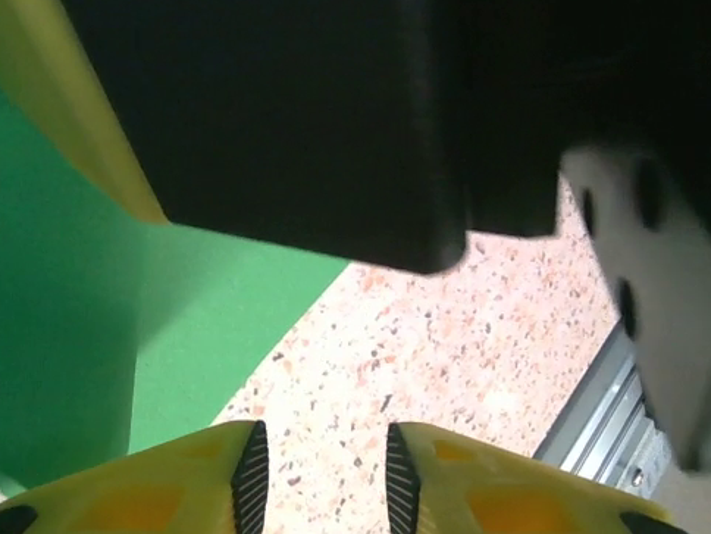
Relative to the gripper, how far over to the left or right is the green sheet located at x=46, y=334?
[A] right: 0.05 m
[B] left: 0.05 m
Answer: [B]
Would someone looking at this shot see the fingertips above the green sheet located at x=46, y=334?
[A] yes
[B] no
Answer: [B]
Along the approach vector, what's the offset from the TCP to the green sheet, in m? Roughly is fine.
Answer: 0.01 m
